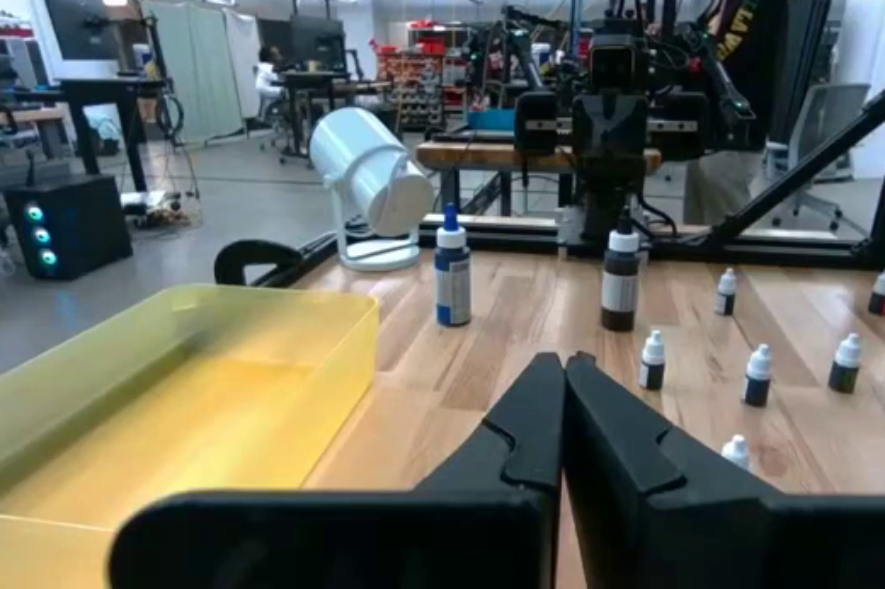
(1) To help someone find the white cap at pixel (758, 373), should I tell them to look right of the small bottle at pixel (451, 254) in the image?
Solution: yes
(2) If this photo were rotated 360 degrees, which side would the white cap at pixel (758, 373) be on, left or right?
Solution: right
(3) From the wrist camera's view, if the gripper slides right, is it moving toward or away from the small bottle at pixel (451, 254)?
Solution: away from
